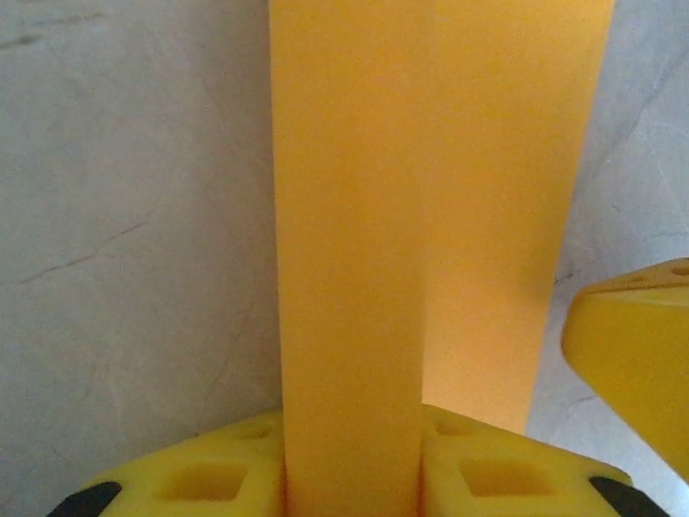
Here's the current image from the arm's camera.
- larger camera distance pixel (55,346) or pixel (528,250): pixel (528,250)
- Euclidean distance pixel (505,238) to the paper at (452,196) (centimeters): 2
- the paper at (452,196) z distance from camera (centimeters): 10
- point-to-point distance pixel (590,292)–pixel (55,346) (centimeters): 10
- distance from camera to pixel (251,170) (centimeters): 7
